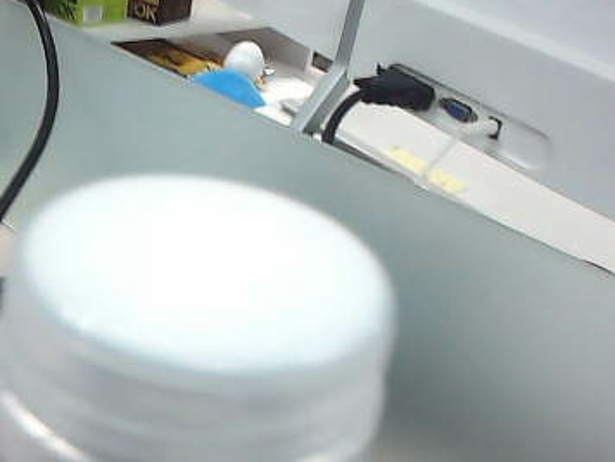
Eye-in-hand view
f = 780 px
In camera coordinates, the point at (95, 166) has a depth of 48.4 cm.
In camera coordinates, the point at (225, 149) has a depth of 41.9 cm.
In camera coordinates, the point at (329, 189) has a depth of 38.8 cm.
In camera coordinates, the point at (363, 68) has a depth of 54.7 cm.
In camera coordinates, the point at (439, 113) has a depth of 50.8 cm.
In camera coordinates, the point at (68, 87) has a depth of 47.3 cm.
